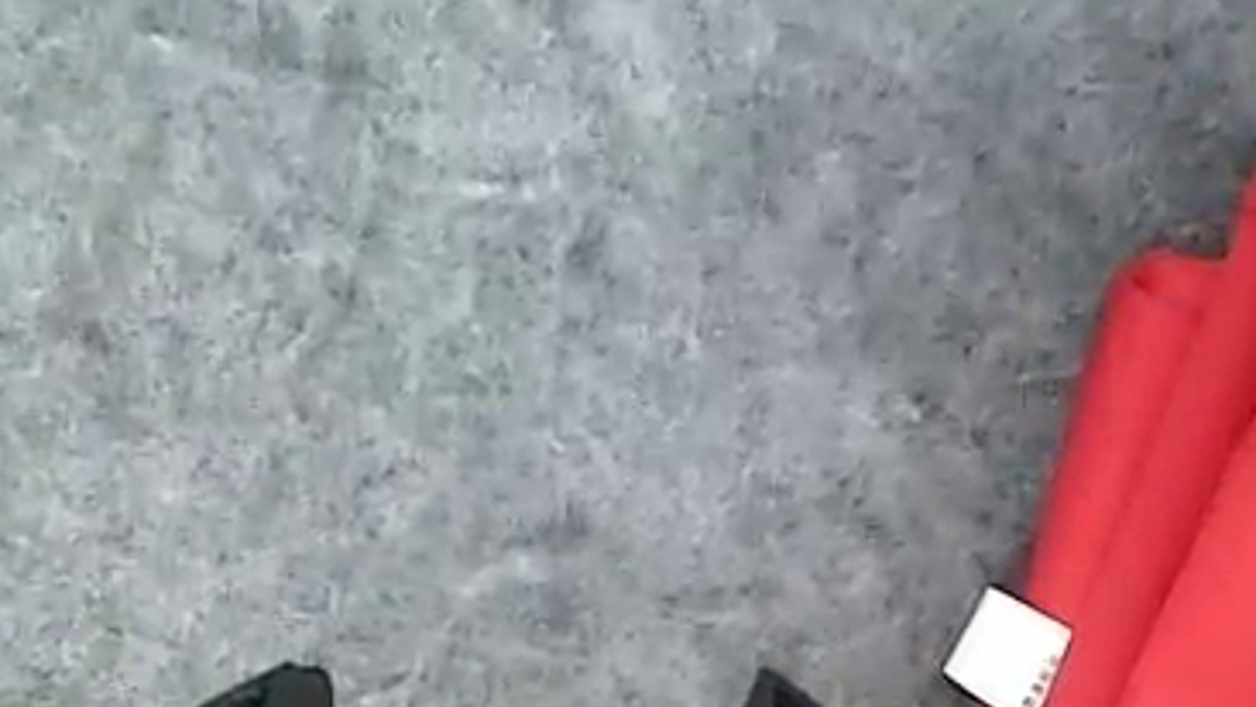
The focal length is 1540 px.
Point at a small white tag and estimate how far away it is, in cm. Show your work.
Location: (1007, 660)
Opposite edges: (983, 706), (1035, 609)
Apparent span = √((1035 − 983)² + (706 − 609)²) = 110 px
Actual span ≈ 1.5 cm
Depth = focal length × actual span / apparent span = 1540 × 1.5 / 110 = 21.0 cm
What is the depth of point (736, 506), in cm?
22.8
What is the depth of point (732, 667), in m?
0.237
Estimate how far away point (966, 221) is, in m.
0.216
